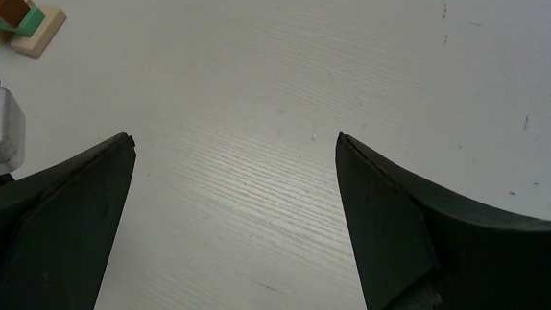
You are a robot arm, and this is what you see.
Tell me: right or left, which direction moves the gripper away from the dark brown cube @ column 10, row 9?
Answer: right
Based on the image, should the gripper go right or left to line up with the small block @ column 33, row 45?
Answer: left
